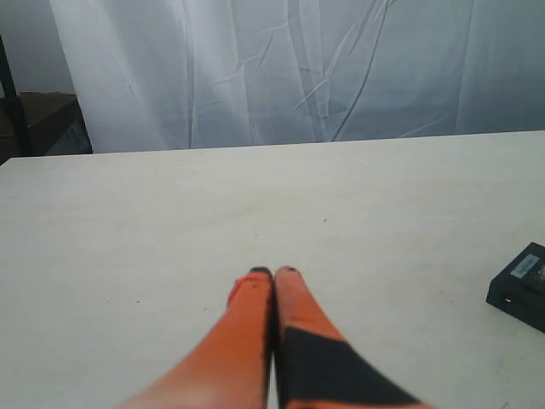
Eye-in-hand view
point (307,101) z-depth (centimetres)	83
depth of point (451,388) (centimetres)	31
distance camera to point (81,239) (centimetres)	49
